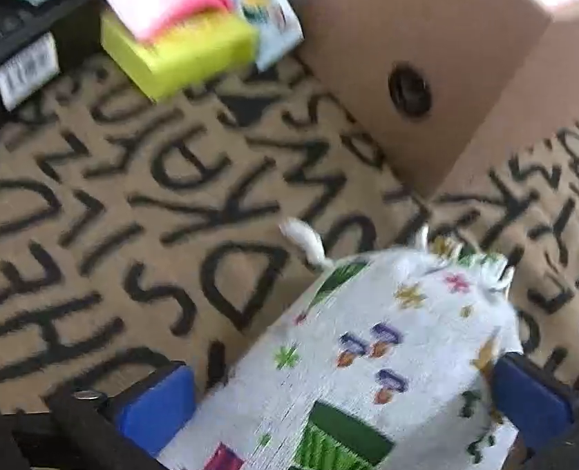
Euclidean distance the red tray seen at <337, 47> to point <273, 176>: Not in frame.
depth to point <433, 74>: 0.21 m.
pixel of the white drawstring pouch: <361, 382>
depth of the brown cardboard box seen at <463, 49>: 0.19 m.
